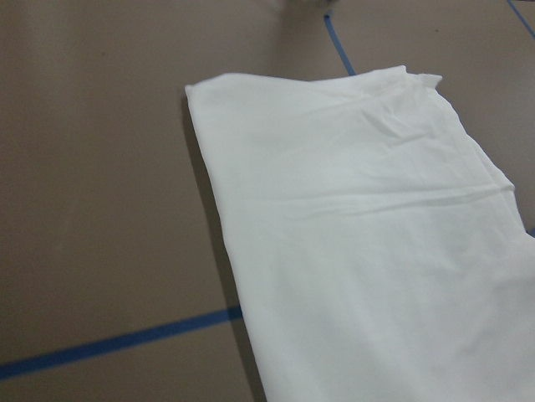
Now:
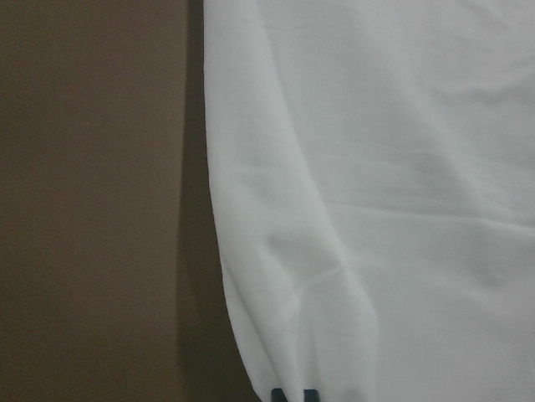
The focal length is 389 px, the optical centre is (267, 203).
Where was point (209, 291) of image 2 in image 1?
out of view
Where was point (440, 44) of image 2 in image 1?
[489, 362]
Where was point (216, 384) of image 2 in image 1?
out of view
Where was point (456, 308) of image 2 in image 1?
out of view
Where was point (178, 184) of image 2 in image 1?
out of view
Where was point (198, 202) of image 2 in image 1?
out of view
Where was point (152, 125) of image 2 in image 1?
out of view
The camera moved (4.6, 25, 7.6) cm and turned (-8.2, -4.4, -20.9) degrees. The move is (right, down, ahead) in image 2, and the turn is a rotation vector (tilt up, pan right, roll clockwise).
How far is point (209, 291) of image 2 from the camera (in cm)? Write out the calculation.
Match in image 1: out of view, so can't triangulate
Depth by eye ~ 17.5 cm
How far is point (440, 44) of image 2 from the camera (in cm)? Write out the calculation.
Match in image 1: (489, 362)
Lens distortion: small
Without the rotation = (489, 362) rotated by (8.2, 4.4, 20.9) degrees = (453, 377)
Shift in y = 377 - 44 = 333 px
Pixels from centre = 377 - 203 = 174 px
Depth = (focal length * move down - pixels from centre * move ahead) / shift = (389 * 25 - 174 * 7.6) / 333 = (9725 - 1322.4) / 333 = 8402.6 / 333 = 25.2 cm
